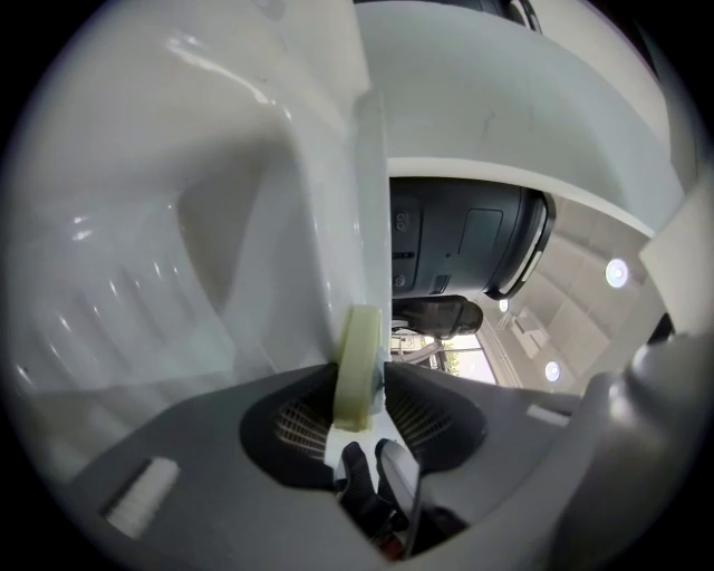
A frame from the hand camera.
distance from camera to pixel [353, 157]?
11 centimetres
Quick one: depth of pixel [505, 205]?
36 centimetres
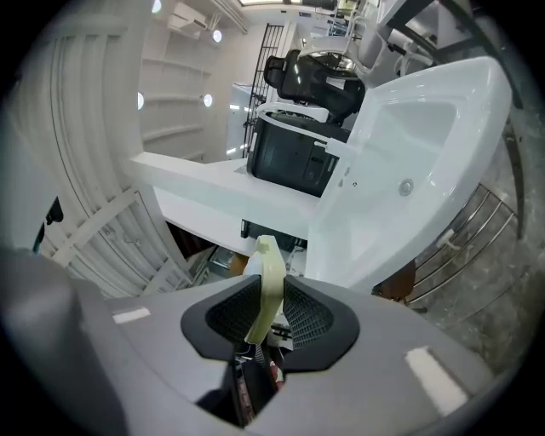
distance from camera to pixel [177, 242]?
224 centimetres
Quick one: depth of pixel [183, 121]?
360 centimetres
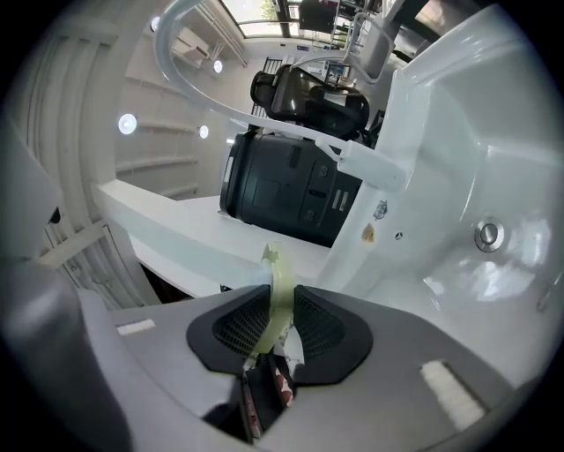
distance from camera to pixel [308, 278]?
44 centimetres
Quick one: depth of pixel [263, 101]?
73 centimetres
